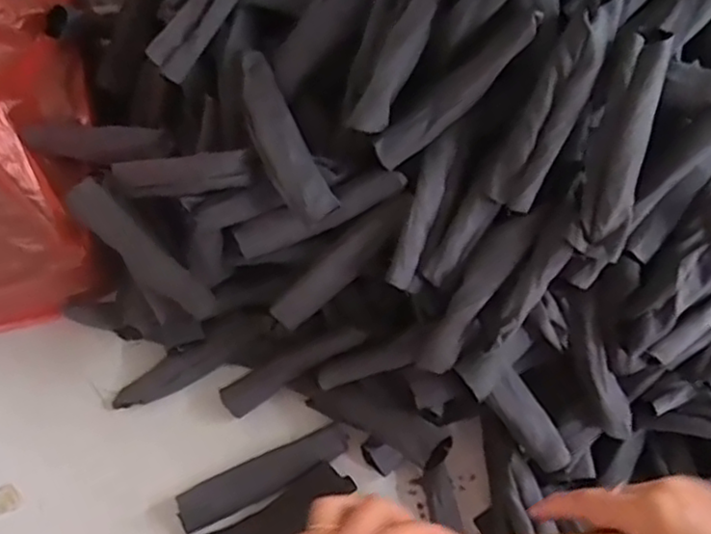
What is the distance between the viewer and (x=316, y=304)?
560 millimetres

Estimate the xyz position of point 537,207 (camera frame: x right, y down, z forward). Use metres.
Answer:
(0.130, -0.042, 0.485)

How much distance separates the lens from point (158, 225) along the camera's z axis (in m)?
0.576

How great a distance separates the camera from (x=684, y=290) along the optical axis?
474 millimetres

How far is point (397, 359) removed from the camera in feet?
1.809

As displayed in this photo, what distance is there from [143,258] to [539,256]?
12.51 inches

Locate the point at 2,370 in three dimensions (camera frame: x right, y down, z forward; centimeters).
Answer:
(-32.6, 9.6, 62.8)

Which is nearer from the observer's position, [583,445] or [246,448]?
[583,445]

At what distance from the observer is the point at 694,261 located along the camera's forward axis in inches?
18.47

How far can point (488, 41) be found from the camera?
0.468 metres

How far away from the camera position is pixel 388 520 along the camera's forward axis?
433 mm

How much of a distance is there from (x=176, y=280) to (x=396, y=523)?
0.879 feet

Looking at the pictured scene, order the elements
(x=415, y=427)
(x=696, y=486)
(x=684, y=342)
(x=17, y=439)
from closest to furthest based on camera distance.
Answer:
(x=696, y=486)
(x=684, y=342)
(x=415, y=427)
(x=17, y=439)

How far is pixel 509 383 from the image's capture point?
546 millimetres

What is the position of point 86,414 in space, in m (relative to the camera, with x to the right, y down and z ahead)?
(-0.247, 0.136, 0.625)

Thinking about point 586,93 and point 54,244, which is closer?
point 586,93

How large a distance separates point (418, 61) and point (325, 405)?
0.302 metres

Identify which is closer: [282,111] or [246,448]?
[282,111]

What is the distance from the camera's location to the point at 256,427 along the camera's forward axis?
60.8 cm

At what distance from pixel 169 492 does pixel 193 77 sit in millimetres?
356

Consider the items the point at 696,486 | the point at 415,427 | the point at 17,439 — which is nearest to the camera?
the point at 696,486

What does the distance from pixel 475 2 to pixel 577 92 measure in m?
0.090

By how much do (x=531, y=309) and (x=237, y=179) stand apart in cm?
24.4
